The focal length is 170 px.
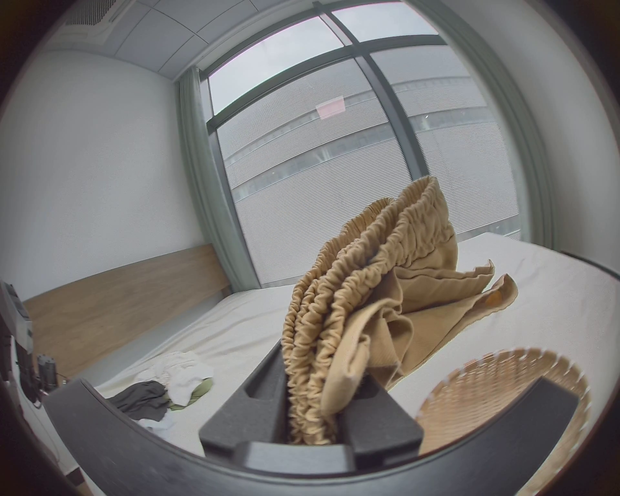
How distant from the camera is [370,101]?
0.913 meters

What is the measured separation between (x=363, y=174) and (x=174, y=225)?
1.440 metres

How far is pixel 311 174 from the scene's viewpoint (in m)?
1.139

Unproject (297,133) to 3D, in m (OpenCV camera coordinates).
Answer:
(-0.085, -0.867, 1.104)

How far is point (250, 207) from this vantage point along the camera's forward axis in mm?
1325

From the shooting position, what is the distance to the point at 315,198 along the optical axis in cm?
116.1

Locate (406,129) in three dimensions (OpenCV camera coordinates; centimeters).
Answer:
(58.3, -71.7, 78.5)

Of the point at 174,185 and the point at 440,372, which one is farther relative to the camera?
the point at 174,185

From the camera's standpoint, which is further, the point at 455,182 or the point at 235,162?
the point at 235,162

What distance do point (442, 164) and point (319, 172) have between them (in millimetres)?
816

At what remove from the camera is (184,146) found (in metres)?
1.164

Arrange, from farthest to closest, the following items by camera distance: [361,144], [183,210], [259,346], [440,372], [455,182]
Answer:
[183,210] > [361,144] > [455,182] > [259,346] > [440,372]

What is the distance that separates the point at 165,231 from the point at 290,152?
3.621ft

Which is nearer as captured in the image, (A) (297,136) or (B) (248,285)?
(A) (297,136)

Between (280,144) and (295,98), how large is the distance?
41.8 centimetres

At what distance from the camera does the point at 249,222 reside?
1.349m

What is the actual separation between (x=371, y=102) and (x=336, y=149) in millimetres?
458

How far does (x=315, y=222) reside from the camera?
3.902 feet

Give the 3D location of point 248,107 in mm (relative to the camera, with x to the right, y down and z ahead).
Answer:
(-544, -1255, 1163)

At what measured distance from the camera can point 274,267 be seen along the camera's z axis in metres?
1.336

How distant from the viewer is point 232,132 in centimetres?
125.6

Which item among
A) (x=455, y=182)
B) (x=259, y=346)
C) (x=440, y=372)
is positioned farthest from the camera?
(x=455, y=182)

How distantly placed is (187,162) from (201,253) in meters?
0.845
